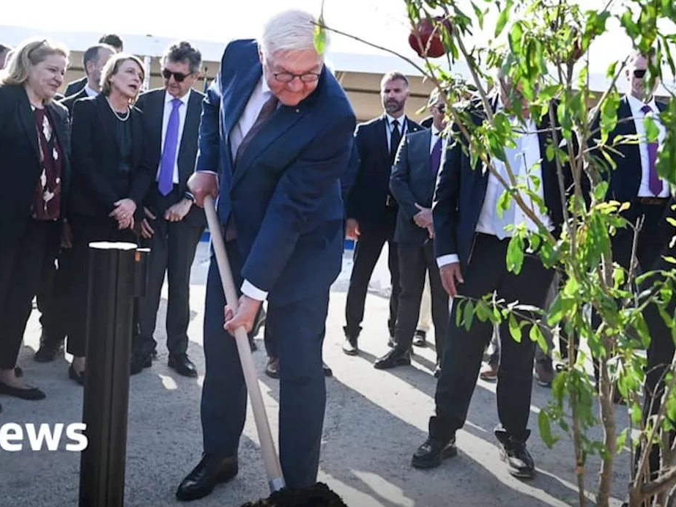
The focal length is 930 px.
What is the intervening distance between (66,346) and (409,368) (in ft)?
8.05

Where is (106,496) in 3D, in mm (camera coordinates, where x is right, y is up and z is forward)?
(-780, -818, 3098)

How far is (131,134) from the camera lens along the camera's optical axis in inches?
235

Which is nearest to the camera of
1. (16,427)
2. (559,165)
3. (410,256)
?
(559,165)

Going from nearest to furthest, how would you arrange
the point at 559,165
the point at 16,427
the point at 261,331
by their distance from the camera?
the point at 559,165, the point at 16,427, the point at 261,331

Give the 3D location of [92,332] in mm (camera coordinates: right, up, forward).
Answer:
(-795, -255, 2978)

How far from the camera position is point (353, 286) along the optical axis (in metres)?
7.21

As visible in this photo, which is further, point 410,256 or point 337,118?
point 410,256

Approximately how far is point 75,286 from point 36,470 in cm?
194

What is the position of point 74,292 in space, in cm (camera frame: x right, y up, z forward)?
(-169, -25, 590)

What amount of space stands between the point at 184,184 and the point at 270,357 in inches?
51.6

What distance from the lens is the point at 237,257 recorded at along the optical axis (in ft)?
13.0

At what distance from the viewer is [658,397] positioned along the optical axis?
13.7ft

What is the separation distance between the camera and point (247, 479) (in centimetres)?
419

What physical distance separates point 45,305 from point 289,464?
119 inches

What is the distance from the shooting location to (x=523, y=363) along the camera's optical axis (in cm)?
457

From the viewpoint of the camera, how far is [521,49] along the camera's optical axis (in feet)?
6.63

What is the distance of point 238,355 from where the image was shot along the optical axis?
4.07 meters

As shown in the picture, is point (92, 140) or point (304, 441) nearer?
point (304, 441)

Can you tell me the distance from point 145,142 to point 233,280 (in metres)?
2.46

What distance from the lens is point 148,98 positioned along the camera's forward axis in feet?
20.6

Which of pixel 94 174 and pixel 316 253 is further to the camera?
pixel 94 174

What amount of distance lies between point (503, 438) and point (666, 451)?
211 centimetres
